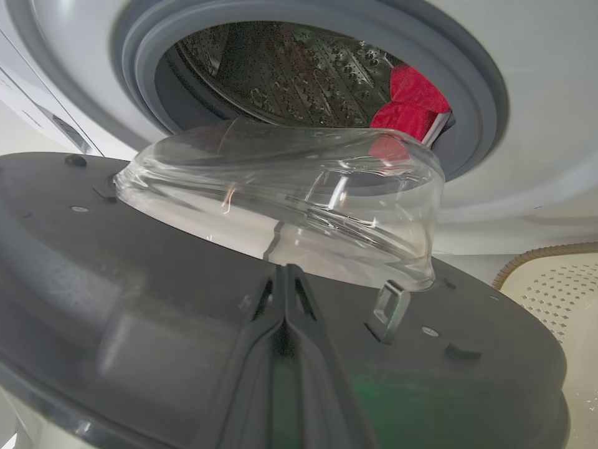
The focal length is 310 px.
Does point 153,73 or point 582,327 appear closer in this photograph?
point 153,73

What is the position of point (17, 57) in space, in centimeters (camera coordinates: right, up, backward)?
(-21.5, 12.9, -20.7)

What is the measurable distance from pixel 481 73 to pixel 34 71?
0.320 metres

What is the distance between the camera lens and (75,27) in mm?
182

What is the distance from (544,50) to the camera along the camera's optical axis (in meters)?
0.145

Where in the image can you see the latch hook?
(390,303)

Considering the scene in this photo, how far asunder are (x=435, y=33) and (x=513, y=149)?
133 millimetres

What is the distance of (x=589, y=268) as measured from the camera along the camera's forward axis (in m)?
0.359

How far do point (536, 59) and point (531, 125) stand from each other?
0.064 metres

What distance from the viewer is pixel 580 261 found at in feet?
1.174

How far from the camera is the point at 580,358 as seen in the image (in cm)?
39.4

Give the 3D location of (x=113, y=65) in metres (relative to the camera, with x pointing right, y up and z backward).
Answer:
(-0.149, 0.127, -0.228)

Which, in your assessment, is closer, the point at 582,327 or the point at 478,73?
the point at 478,73

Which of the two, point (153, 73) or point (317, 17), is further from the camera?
point (153, 73)

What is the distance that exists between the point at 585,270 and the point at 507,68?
328mm

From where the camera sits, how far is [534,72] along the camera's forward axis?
0.523 feet

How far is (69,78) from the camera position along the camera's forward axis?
0.802 feet

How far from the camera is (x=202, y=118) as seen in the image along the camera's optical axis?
0.342 m
